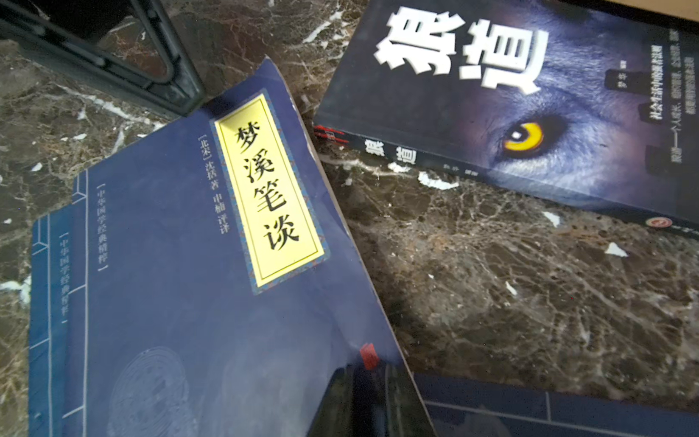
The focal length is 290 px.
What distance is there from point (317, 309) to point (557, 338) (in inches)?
3.94

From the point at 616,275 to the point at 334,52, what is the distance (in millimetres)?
203

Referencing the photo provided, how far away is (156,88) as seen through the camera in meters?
0.125

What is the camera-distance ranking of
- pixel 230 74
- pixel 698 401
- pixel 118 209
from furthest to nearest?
1. pixel 230 74
2. pixel 118 209
3. pixel 698 401

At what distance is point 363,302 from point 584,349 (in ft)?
0.307

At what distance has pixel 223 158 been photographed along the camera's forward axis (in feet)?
0.486

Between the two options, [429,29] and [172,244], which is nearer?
[172,244]

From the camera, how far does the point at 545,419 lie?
0.099 m

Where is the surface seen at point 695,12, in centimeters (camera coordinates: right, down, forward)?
(17.0, -9.5, 13.1)

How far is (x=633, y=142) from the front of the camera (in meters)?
0.126

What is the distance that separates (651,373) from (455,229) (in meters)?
0.090

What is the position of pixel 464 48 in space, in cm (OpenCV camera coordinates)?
(6.8, -9.3, 16.3)

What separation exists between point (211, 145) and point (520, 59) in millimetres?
174

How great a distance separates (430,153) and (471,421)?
10.8 cm

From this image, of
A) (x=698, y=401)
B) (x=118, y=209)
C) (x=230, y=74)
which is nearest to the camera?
(x=698, y=401)

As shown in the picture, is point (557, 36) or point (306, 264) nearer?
point (306, 264)

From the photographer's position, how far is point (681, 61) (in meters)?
0.137

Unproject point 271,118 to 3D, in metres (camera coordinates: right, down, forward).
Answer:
(-0.039, -0.048, 0.148)

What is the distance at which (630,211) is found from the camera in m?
0.119

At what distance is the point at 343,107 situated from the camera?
0.527 feet

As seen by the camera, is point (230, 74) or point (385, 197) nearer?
point (385, 197)

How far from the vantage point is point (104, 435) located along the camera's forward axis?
0.373 ft

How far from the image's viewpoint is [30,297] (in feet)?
0.538
